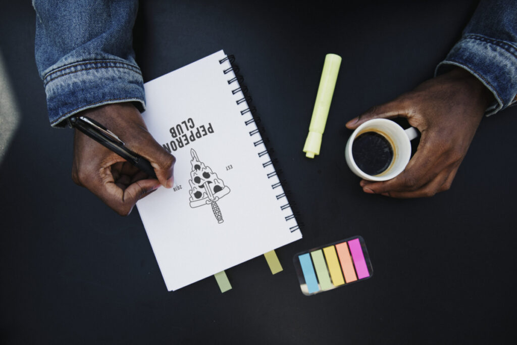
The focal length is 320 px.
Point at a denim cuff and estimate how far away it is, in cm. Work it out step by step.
Location: (91, 87)
Opposite edges: (47, 95), (142, 78)
Span in the image = √((142 − 47)² + (95 − 78)²) = 97 px
Physical span ≈ 9.1 cm
Distance = focal length × physical span ÷ span in the image = 320 × 9.1 ÷ 97 = 30.0 cm
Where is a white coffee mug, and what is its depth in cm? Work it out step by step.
Location: (394, 140)
Opposite edges: (348, 165), (416, 131)
Span in the image = √((416 − 348)² + (165 − 131)²) = 76 px
Physical span ≈ 7.6 cm
Distance = focal length × physical span ÷ span in the image = 320 × 7.6 ÷ 76 = 32.0 cm
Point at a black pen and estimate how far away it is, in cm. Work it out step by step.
Location: (110, 143)
Opposite edges: (72, 115), (156, 177)
Span in the image = √((156 − 72)² + (177 − 115)²) = 104 px
Physical span ≈ 9.2 cm
Distance = focal length × physical span ÷ span in the image = 320 × 9.2 ÷ 104 = 28.3 cm
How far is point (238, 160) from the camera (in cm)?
35.5
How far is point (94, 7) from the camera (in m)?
0.30
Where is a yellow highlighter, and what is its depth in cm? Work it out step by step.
Location: (322, 104)
Opposite edges: (309, 157), (334, 54)
Span in the image = √((334 − 309)² + (157 − 54)²) = 106 px
Physical span ≈ 11.8 cm
Distance = focal length × physical span ÷ span in the image = 320 × 11.8 ÷ 106 = 35.6 cm
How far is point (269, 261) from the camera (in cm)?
36.5
